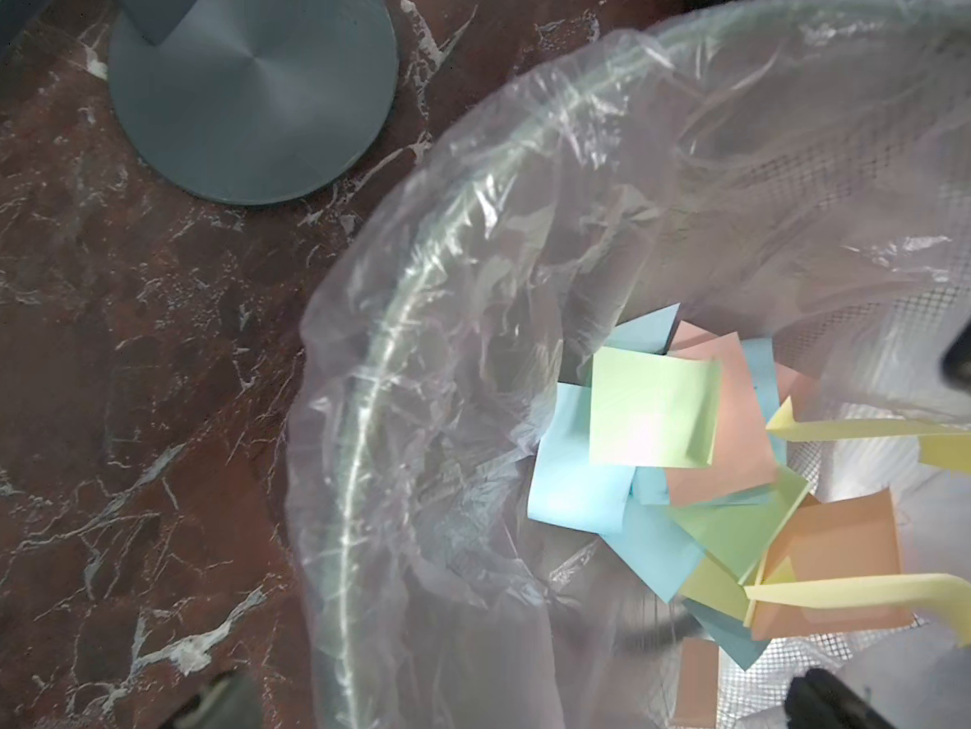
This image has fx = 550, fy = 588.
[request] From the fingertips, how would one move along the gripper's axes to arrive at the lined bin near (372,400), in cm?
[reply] Left: 2.9 centimetres, up: 3.6 centimetres, forward: 3.1 centimetres.
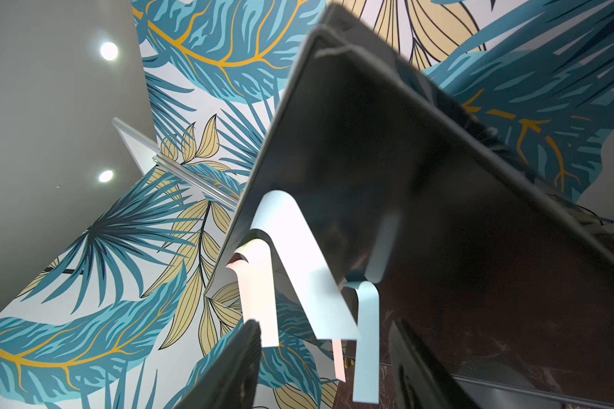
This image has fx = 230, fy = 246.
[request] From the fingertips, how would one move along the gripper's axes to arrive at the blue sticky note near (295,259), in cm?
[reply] Left: 1.6 centimetres, up: 0.3 centimetres, forward: 3.7 centimetres.
